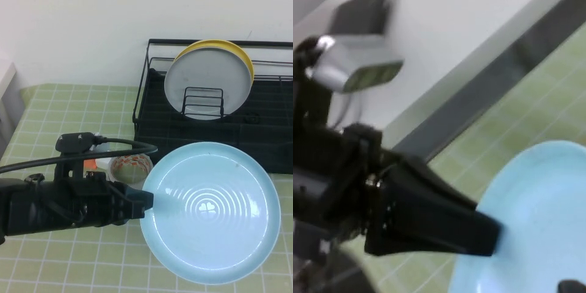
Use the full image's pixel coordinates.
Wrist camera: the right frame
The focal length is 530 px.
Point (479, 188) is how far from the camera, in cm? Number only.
55.9
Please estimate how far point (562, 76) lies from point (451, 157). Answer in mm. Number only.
160
